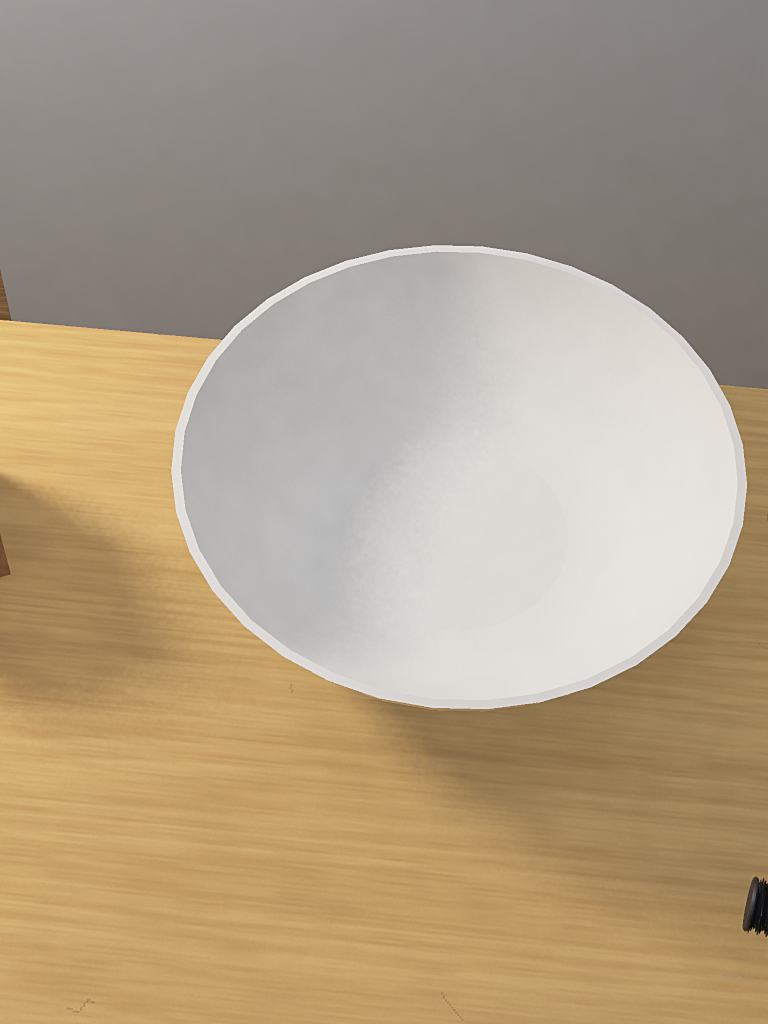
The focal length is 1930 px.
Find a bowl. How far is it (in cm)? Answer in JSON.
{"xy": [459, 477], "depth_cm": 67.1}
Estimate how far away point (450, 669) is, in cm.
62.0
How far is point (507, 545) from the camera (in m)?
0.655
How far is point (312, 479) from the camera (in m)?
0.666
